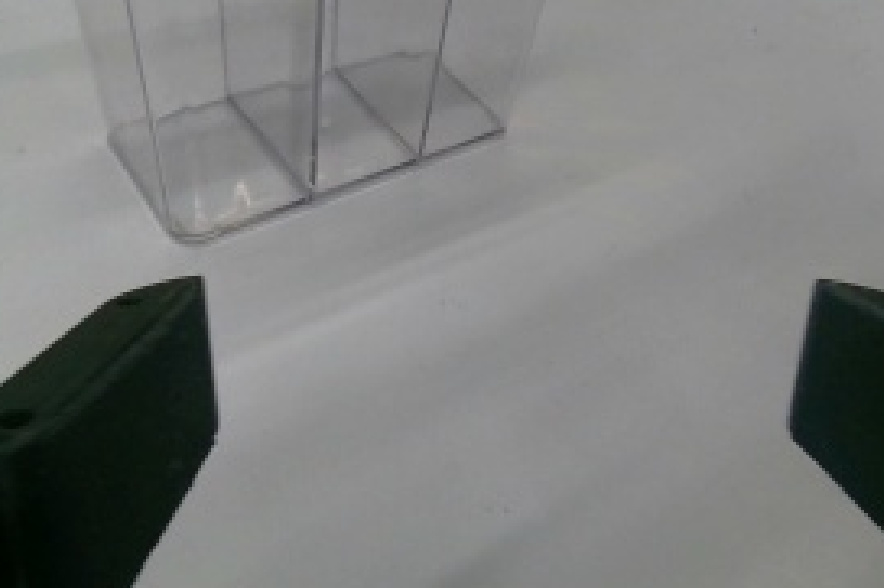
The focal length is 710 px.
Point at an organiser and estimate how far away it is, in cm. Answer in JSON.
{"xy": [307, 43], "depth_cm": 17.6}
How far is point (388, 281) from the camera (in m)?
0.208
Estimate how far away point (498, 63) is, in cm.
23.0
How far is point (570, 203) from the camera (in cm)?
24.4
